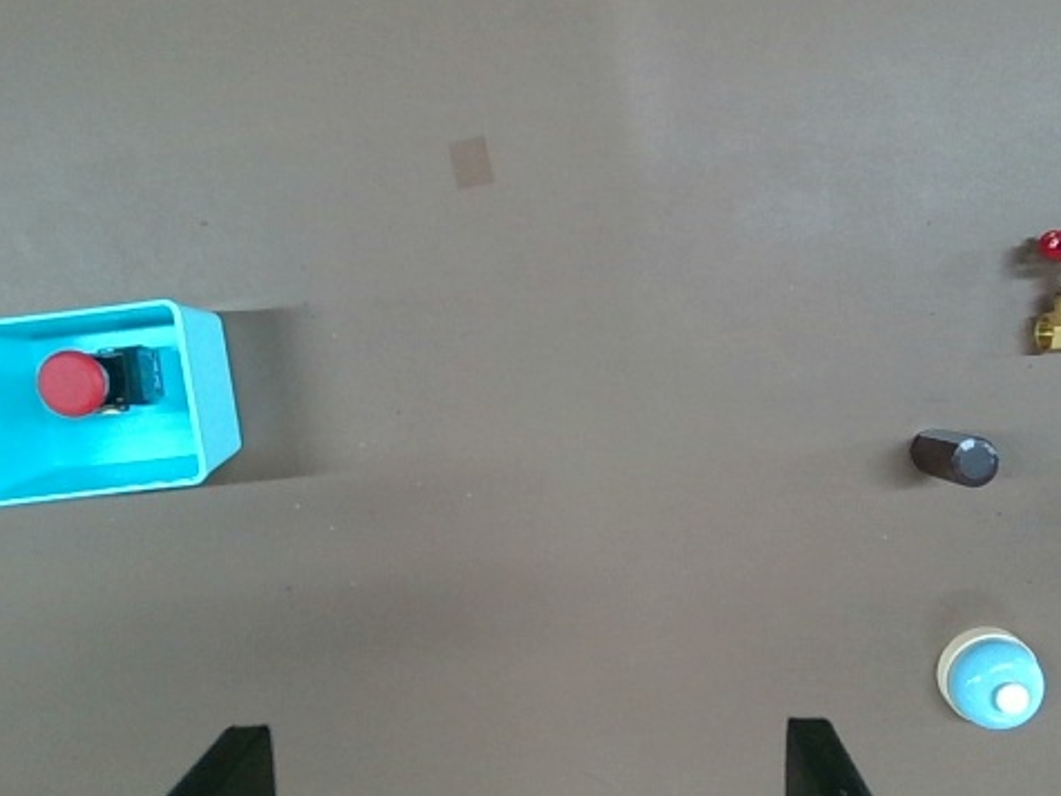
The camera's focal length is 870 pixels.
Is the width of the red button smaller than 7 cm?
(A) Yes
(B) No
(A) Yes
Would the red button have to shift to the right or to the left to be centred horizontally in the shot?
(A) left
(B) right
(B) right
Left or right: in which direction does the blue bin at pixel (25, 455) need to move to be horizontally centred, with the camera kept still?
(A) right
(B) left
(A) right
